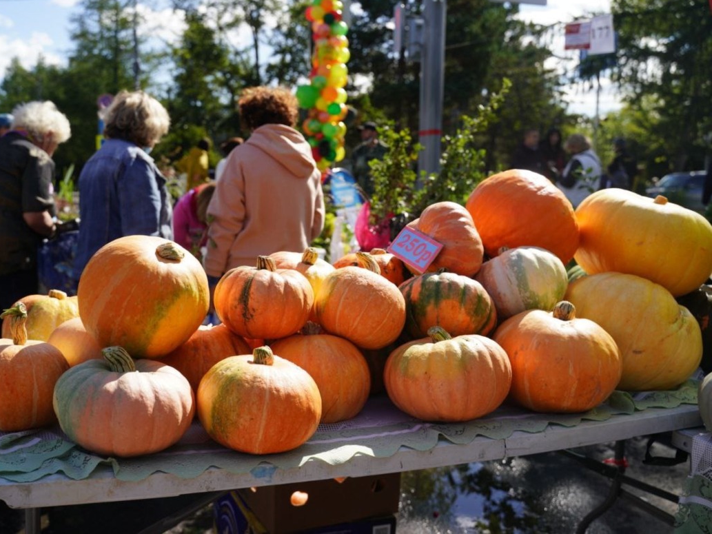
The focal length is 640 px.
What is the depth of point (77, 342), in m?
1.819
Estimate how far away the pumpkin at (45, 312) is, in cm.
203.9
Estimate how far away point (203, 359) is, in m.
1.855
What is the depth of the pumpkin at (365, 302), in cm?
187.0
